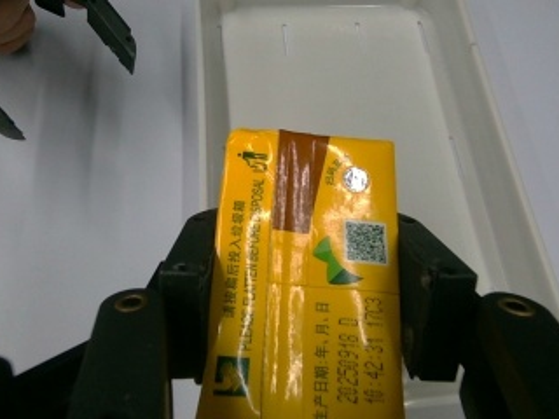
| camera-to-spot at pixel (226, 257) distance | 8.2 cm. |
| nearer of the spot at pixel (315, 344) and the spot at pixel (158, 63) | The spot at pixel (315, 344). |
| closer: the spot at pixel (303, 86) or the spot at pixel (385, 364) | The spot at pixel (385, 364). |
| d(the spot at pixel (315, 344), the spot at pixel (385, 364)) | 1.4 cm. |
| the spot at pixel (226, 257) ↔ the spot at pixel (325, 107) distance | 25.1 cm. |
| distance between the spot at pixel (158, 63) and the spot at pixel (303, 86) | 12.2 cm. |
| camera proximity the spot at pixel (526, 259) vs the spot at pixel (325, 107) | The spot at pixel (526, 259). |
